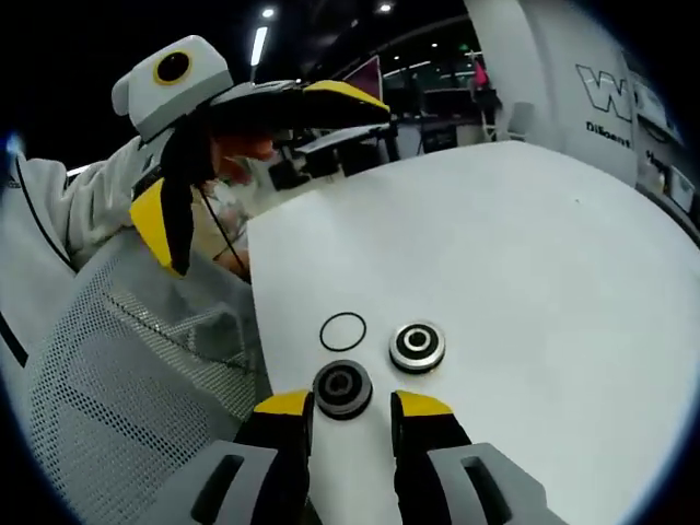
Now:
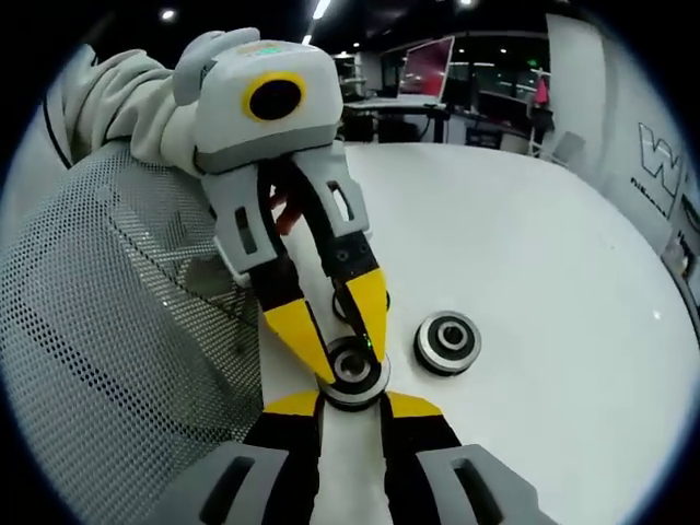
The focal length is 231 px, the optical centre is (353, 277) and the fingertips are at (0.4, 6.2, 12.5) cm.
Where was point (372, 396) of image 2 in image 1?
[360, 404]
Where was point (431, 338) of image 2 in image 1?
[400, 346]
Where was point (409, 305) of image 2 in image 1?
[381, 324]
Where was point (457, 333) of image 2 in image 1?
[421, 336]
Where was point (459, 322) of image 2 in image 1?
[422, 327]
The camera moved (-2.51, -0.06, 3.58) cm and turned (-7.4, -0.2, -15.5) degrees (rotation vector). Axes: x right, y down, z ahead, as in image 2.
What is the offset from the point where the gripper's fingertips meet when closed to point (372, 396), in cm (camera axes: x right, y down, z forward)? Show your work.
Same point in image 1: (360, 404)
Lens distortion: too large to triangulate
Depth by eye ≈ 11.0 cm
Right of the camera ≈ 1.0 cm
Down from the camera ≈ 6.3 cm
From the fingertips = (right, down, depth) - fingertips = (1.0, 6.3, 11.0) - (0.4, 6.2, 12.5) = (0.6, 0.1, -1.5) cm
Between the fingers? yes
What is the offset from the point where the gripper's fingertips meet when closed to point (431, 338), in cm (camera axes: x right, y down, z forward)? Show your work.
Same point in image 1: (400, 346)
Lens distortion: too large to triangulate
Depth by eye ≈ 13.1 cm
Right of the camera ≈ 4.7 cm
Down from the camera ≈ 3.7 cm
From the fingertips = (right, down, depth) - fingertips = (4.7, 3.7, 13.1) - (0.4, 6.2, 12.5) = (4.3, -2.5, 0.6) cm
Between the fingers? no
